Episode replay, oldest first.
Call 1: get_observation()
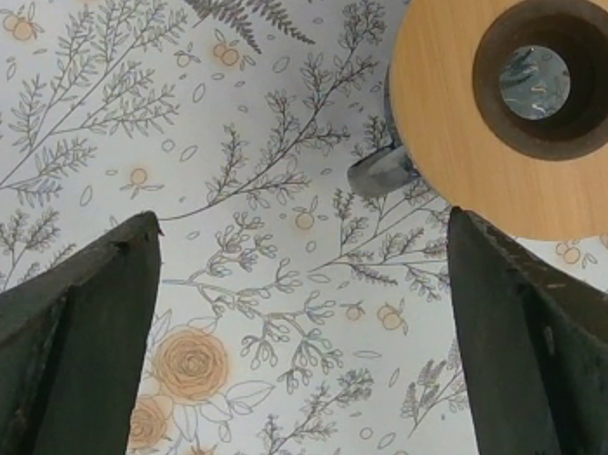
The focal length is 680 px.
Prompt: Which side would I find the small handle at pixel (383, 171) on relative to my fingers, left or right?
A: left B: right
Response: B

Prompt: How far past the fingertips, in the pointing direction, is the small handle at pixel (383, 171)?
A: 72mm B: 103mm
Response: B

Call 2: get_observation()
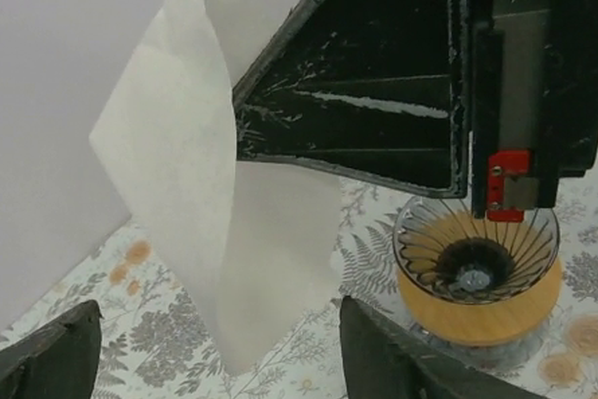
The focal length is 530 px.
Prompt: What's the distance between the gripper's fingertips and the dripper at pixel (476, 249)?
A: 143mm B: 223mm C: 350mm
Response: C

